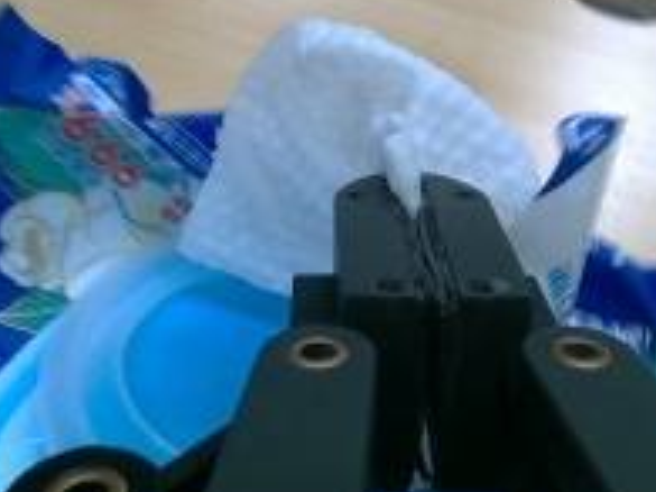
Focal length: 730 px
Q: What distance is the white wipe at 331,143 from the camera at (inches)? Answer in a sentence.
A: Seen from the camera, the white wipe at 331,143 lies at a depth of 5 inches.
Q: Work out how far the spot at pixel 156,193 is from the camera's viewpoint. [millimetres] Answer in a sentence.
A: The z-distance from the camera to the spot at pixel 156,193 is 160 millimetres.
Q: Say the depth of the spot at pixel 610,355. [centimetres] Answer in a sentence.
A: Seen from the camera, the spot at pixel 610,355 lies at a depth of 7 centimetres.
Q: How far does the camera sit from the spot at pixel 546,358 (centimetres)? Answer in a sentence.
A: The depth of the spot at pixel 546,358 is 7 centimetres.
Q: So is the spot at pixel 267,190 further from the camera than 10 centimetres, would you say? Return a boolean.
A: True
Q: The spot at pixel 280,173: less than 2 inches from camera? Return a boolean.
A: False
